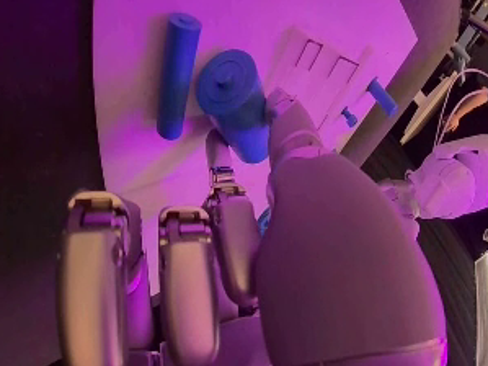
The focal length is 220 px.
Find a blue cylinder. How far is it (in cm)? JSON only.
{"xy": [183, 31], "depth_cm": 7.5}
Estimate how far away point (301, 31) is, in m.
0.129
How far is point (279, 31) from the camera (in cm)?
12.4
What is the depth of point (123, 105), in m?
0.093
